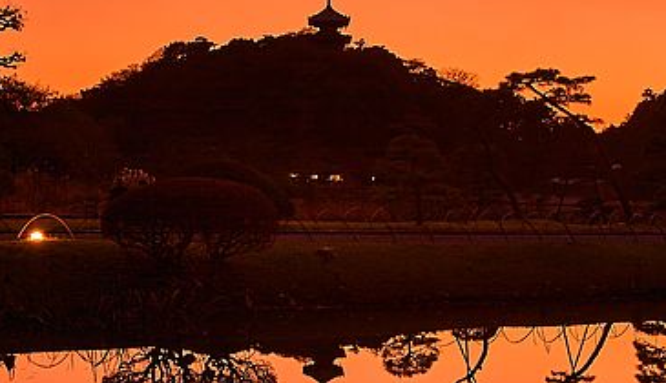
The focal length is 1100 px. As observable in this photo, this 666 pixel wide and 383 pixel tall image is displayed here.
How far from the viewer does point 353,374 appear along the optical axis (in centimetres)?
1419

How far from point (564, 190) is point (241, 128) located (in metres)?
22.5

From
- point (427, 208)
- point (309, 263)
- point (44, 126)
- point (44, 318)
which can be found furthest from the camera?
point (44, 126)

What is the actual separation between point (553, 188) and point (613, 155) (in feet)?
43.8

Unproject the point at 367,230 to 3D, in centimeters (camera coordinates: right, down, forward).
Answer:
(99, 114, 3162)

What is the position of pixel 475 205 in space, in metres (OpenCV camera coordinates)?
(5.88, 0.58, 45.62)

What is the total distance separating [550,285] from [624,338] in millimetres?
5939

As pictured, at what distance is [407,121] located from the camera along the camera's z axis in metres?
62.6

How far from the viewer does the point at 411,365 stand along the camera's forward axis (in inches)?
597

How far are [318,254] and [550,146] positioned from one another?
129 feet

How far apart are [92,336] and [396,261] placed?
8299 mm

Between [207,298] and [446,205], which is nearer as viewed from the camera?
[207,298]

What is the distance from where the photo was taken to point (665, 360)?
16297 millimetres

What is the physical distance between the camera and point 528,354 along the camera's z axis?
54.6ft

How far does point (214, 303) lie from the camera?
20.0m

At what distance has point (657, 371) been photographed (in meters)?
15.2

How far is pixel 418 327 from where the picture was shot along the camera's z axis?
19568 mm

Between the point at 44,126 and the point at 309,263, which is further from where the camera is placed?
the point at 44,126

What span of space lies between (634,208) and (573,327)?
93.2 ft

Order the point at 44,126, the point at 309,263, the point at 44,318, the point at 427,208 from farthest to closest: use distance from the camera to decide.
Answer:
the point at 44,126 > the point at 427,208 > the point at 309,263 > the point at 44,318

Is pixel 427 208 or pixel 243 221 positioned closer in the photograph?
pixel 243 221

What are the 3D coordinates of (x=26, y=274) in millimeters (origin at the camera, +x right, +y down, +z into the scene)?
(-5560, 1502, 19761)

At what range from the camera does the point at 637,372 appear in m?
15.0
